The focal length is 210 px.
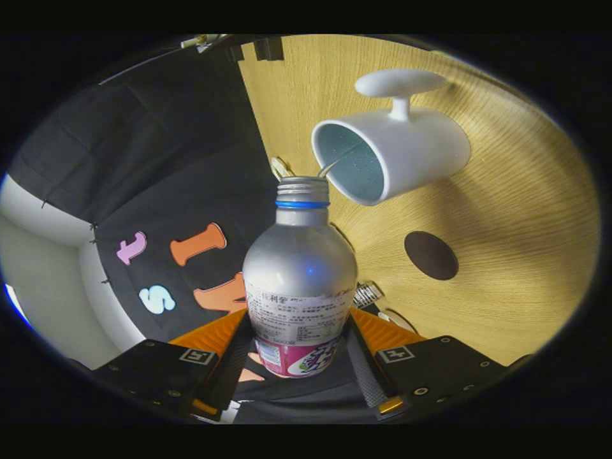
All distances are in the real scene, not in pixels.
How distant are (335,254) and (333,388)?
90.0 centimetres

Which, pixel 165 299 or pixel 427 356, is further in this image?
pixel 165 299

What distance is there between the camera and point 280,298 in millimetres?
90

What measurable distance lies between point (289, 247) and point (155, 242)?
77.5 cm

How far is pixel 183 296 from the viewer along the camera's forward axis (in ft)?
2.043

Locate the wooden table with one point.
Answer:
(515, 255)

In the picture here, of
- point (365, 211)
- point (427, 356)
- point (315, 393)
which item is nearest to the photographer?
point (427, 356)

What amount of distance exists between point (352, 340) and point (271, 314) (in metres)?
0.051

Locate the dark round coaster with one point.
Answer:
(431,255)

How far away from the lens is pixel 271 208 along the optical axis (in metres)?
0.726

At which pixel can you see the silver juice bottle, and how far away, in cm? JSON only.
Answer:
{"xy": [299, 280], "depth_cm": 8.8}

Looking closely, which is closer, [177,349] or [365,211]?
[177,349]

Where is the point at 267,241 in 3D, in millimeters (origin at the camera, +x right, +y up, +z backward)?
(-19, -6, -100)

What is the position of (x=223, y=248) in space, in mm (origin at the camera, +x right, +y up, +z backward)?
(-283, -73, -676)

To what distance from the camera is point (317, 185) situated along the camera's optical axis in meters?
0.097

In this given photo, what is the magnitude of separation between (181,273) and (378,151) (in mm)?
762

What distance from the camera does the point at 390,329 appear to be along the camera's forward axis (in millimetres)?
95

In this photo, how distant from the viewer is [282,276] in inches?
3.49

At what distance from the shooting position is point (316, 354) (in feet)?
0.341

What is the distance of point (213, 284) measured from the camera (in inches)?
25.52
